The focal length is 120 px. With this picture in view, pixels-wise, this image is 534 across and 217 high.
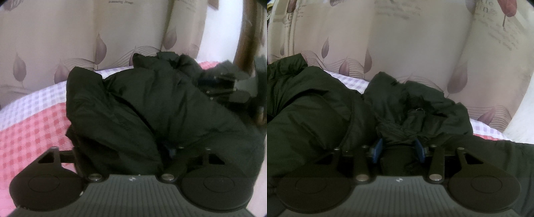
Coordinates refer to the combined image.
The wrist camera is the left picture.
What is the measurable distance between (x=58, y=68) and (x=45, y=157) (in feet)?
1.038

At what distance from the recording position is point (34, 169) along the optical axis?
0.052 meters

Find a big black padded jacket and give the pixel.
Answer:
[150, 103]

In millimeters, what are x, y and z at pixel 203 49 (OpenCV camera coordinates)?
(350, -292, 481)

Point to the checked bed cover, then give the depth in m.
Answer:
(30, 126), 0.198 m

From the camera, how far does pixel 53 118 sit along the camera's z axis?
0.219 metres

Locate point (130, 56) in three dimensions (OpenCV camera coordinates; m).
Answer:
(-0.003, -0.171, 0.372)

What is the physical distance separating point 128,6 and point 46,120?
331 mm

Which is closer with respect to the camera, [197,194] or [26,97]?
[197,194]

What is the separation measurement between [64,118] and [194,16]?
521mm

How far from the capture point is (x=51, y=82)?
12.45 inches

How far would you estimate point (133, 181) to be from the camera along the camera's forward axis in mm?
57

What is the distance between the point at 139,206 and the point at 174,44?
468mm

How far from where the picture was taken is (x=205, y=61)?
1.616 ft

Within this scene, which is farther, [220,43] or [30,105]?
[220,43]

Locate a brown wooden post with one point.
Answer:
(245, 41)

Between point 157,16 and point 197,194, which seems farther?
point 157,16

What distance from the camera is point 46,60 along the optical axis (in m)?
0.268

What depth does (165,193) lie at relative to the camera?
0.153 feet

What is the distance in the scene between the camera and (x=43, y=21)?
19.1 cm
